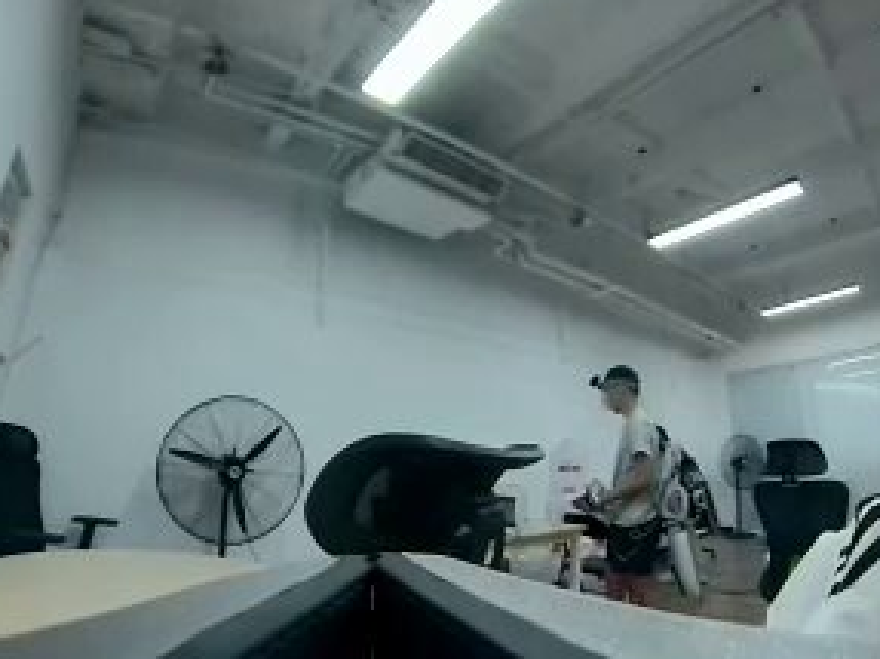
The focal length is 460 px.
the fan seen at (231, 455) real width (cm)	77
